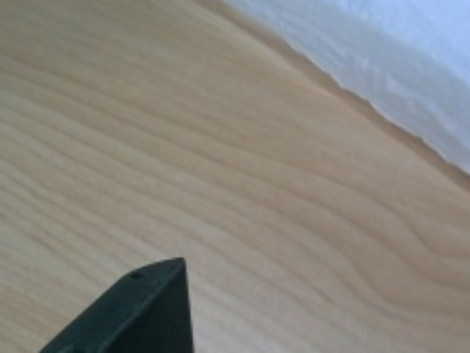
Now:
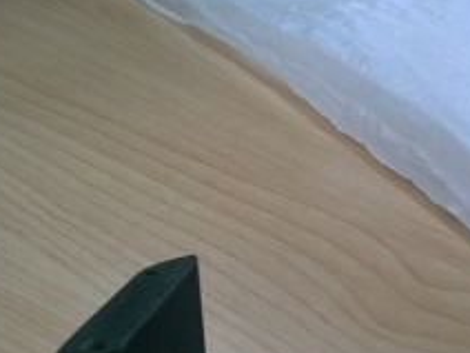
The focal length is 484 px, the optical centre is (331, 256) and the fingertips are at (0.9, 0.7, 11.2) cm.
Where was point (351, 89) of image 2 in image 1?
[352, 40]
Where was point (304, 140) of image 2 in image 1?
[303, 100]
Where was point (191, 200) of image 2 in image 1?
[182, 172]
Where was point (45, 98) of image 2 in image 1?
[27, 69]
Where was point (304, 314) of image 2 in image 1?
[304, 291]
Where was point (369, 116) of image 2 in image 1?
[372, 69]
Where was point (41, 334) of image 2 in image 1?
[23, 324]
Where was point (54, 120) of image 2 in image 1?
[36, 92]
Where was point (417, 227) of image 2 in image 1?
[428, 189]
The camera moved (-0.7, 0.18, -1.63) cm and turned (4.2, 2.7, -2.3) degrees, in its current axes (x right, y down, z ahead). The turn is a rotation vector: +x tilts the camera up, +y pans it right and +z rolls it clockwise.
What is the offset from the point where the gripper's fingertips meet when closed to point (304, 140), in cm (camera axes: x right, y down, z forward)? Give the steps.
Same point in image 1: (303, 100)
Lens distortion: small
Corrected for the turn = (303, 100) rotated by (-4.2, -2.7, 2.3) degrees = (286, 136)
Disparity in x = 286 - 304 = -18 px
Pixels from centre = 286 - 331 = -45 px
Depth = (focal length * move right - pixels from centre * move ahead) / disparity = (484 * (-0.7) - (-45) * (-1.63)) / (-18) = (-338.8 - 73.35) / (-18) = -412.15 / (-18) = 22.9 cm
Right of the camera = (x - centre x) * depth / focal length = (304 - 331) * 22.9 / 484 = -1.3 cm
Down from the camera = (y - centre y) * depth / focal length = (140 - 256) * 22.9 / 484 = -5.5 cm
Offset = (right, down, depth) - fingertips = (-1.3, -5.5, 22.9) - (0.9, 0.7, 11.2) = (-2.2, -6.2, 11.7) cm
Would the fingertips close on that exact spot? no
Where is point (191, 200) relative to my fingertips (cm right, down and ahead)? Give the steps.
Same point in image 1: (182, 172)
Lens distortion: small
Corrected for the turn = (182, 172) rotated by (-4.2, -2.7, 2.3) degrees = (161, 201)
Disparity in x = 161 - 191 = -30 px
Pixels from centre = 161 - 331 = -170 px
Depth = (focal length * move right - pixels from centre * move ahead) / disparity = (484 * (-0.7) - (-170) * (-1.63)) / (-30) = (-338.8 - 277.1) / (-30) = -615.9 / (-30) = 20.5 cm
Right of the camera = (x - centre x) * depth / focal length = (191 - 331) * 20.5 / 484 = -5.9 cm
Down from the camera = (y - centre y) * depth / focal length = (200 - 256) * 20.5 / 484 = -2.4 cm
Offset = (right, down, depth) - fingertips = (-5.9, -2.4, 20.5) - (0.9, 0.7, 11.2) = (-6.8, -3.1, 9.3) cm
Would the fingertips close on that exact spot? no
